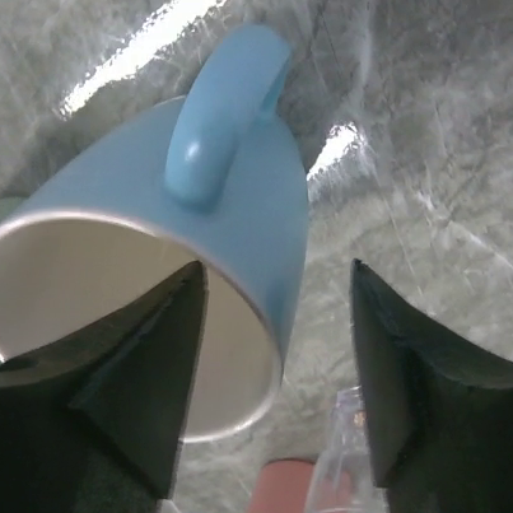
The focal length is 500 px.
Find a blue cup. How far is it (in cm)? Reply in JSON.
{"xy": [200, 178], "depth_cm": 10.6}
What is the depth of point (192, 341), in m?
0.13
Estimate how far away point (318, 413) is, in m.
0.30
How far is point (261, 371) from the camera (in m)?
0.13
